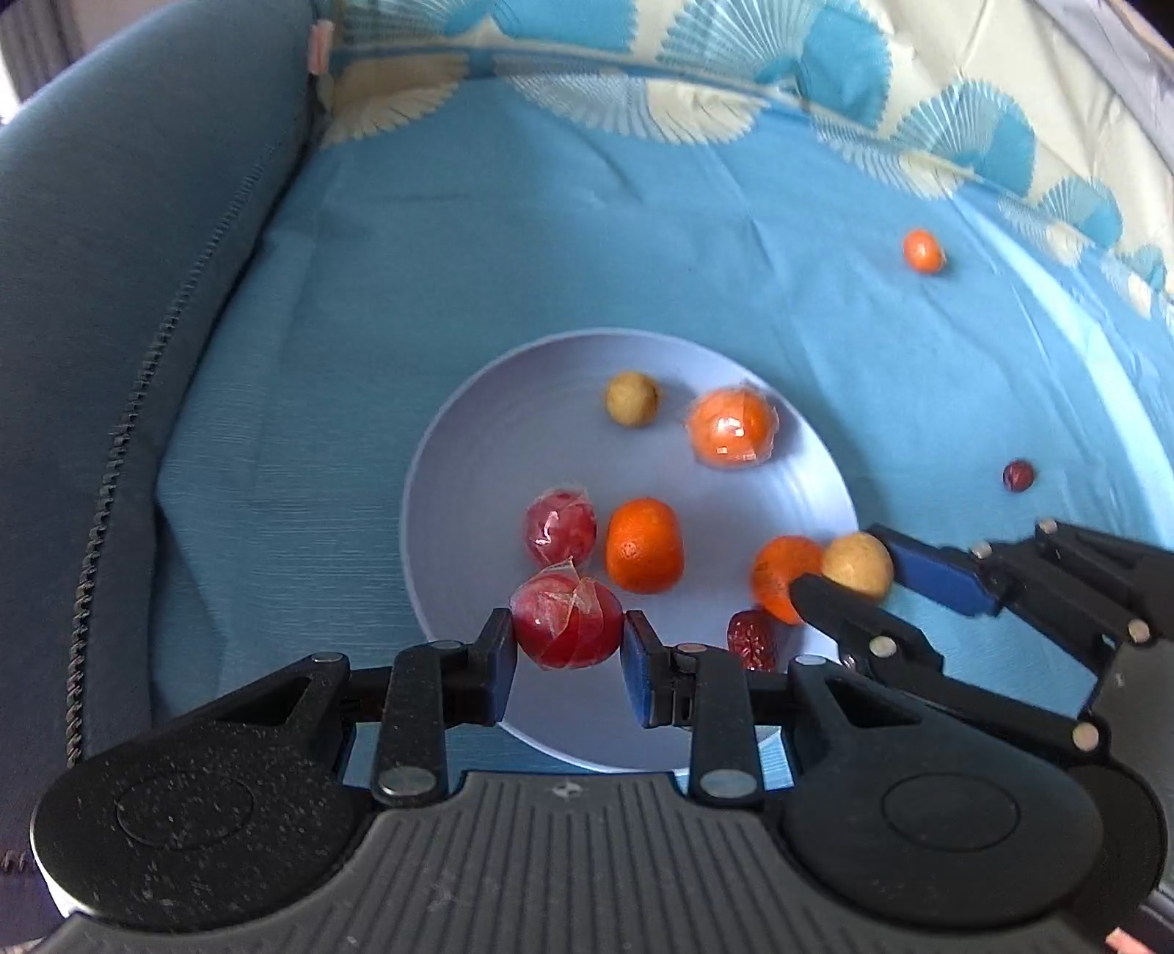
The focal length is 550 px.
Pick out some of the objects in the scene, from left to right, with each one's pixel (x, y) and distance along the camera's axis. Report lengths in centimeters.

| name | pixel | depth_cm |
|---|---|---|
| lavender plate | [534, 420] | 24.3 |
| orange fruit | [644, 547] | 20.2 |
| plastic-wrapped orange fruit | [736, 426] | 23.0 |
| orange fruit | [784, 560] | 21.0 |
| small orange fruit | [921, 250] | 35.2 |
| small dark red berry | [1018, 475] | 27.4 |

